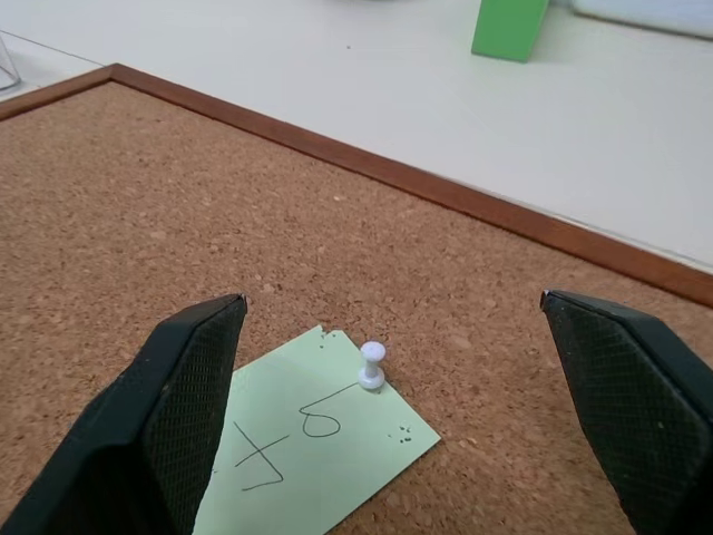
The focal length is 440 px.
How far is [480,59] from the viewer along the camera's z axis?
14.06 inches

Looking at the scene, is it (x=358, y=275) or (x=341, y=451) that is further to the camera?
(x=358, y=275)

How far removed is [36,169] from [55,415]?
136 millimetres

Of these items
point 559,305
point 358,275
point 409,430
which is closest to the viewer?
point 559,305

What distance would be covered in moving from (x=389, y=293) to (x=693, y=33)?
478 millimetres

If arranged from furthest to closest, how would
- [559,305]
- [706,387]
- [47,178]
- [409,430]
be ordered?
[47,178] → [409,430] → [559,305] → [706,387]

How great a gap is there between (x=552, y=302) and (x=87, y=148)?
0.723 ft

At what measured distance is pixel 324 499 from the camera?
10.5 cm

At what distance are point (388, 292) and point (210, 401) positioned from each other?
0.276 feet

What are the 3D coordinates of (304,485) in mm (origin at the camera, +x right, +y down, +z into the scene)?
(-11, 53, 107)

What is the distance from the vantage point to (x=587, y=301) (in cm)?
9.0

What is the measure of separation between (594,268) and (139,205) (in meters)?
0.183

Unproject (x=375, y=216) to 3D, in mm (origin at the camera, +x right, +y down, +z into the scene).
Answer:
(11, -22, 183)

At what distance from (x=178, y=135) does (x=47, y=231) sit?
8.4cm

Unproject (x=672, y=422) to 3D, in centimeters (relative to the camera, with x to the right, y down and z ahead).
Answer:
(4.6, 2.2, 6.2)

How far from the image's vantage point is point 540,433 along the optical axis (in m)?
0.118

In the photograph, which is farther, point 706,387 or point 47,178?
point 47,178

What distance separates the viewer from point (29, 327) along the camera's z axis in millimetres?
138

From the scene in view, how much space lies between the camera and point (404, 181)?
20.0 cm

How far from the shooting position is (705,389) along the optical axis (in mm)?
60

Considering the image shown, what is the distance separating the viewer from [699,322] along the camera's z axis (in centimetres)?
14.8

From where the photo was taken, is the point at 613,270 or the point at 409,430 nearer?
the point at 409,430

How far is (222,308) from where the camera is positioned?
9.2 cm
